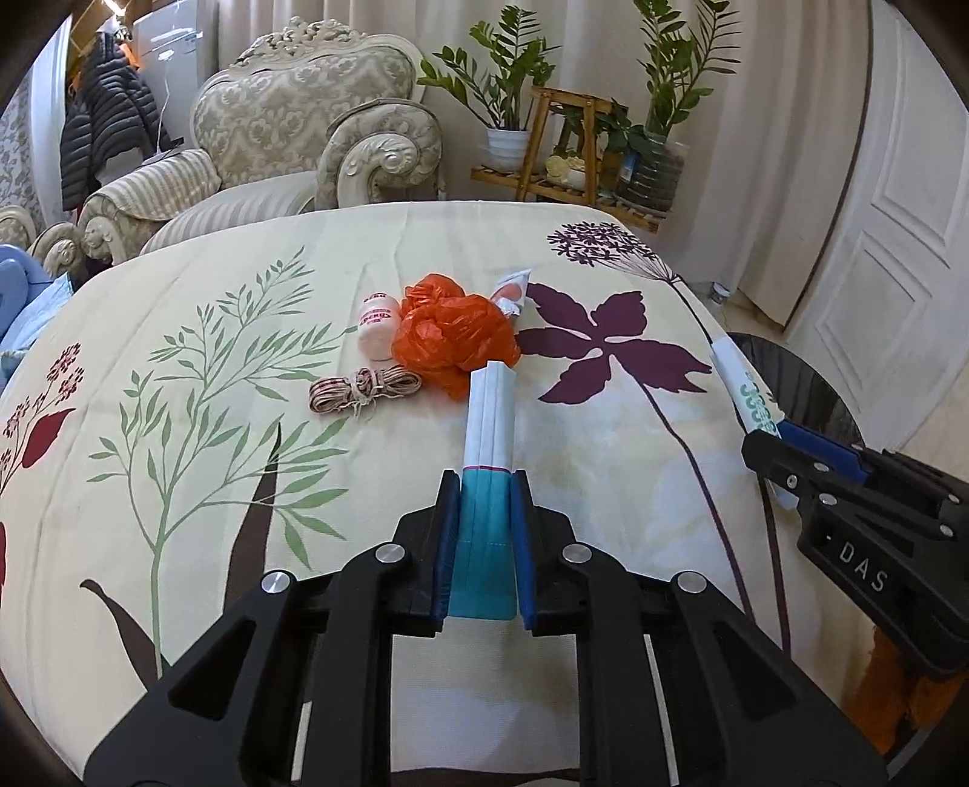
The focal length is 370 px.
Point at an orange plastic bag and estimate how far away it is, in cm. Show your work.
Position in the image: (446, 337)
Opposite edges: (428, 382), (479, 295)
Size in pixels = sqrt((479 - 428)^2 + (382 - 295)^2) = 101 px
Real size: about 4.5 cm
Distance from the camera = focal length * real size / size in pixels = 370 * 4.5 / 101 = 16.5 cm
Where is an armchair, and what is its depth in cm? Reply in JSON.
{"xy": [318, 118], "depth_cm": 105.4}
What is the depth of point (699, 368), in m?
0.202
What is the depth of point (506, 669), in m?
0.099
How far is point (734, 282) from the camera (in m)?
1.434
